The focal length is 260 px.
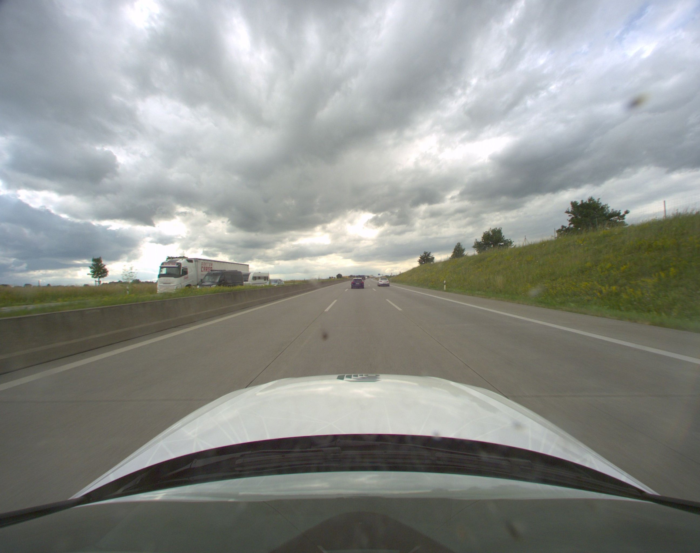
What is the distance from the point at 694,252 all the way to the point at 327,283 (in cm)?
4302

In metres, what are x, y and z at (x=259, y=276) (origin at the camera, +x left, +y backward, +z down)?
(13.40, -36.94, 0.19)

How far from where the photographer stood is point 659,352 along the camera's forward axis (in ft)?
16.4

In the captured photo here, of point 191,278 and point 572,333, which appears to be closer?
point 572,333

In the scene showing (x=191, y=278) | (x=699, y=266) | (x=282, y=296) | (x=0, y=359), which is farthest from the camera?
(x=191, y=278)

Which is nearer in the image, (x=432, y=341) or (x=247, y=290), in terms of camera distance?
(x=432, y=341)

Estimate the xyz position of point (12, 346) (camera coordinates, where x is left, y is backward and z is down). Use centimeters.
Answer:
(599, -458, 123)

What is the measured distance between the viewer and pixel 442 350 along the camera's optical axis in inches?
214

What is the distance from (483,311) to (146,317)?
39.4 feet

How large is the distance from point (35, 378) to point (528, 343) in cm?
907

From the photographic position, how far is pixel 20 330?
15.5 ft

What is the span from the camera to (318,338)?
22.0ft

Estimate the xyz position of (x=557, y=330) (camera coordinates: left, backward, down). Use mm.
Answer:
(-5530, -7147, 1484)

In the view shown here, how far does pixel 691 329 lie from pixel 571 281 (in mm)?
11201

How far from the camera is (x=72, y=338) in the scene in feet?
18.2

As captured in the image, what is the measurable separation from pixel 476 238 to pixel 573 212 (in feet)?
79.7

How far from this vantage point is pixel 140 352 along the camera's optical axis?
5539 mm

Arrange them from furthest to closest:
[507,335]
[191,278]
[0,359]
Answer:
[191,278], [507,335], [0,359]

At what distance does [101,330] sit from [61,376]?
2.33 metres

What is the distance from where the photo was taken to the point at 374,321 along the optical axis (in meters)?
8.89

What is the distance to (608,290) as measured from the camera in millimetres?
13361

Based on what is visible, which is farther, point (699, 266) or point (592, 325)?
point (699, 266)

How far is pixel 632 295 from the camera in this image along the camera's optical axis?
39.8 ft
